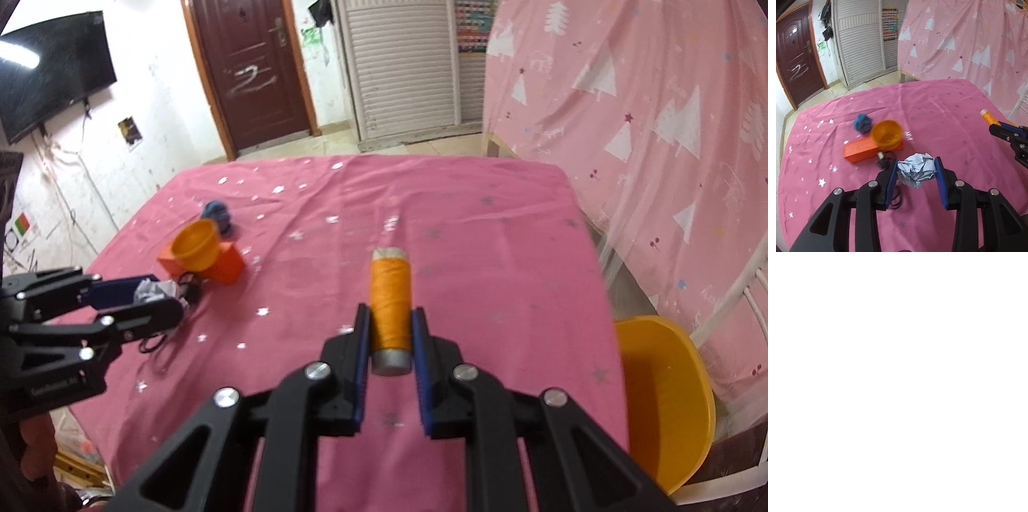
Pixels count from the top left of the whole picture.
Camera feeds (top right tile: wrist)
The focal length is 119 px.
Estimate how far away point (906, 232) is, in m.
0.11
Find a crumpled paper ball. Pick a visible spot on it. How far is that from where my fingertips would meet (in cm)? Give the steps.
Where the fingertips would meet: pixel (915, 163), depth ≈ 13.1 cm
Crumpled paper ball: pixel (916, 171), depth ≈ 10.4 cm
Forward = object depth − fingertip depth = 10.4 − 13.1 = -2.7 cm
Right of the fingertips ≈ 0.1 cm
Down from the fingertips ≈ 0.1 cm
Total distance = √(forward² + right² + down²) = √((-2.7)² + 0.1² + 0.1²) = 2.7 cm
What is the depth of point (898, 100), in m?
0.27
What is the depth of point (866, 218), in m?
0.04
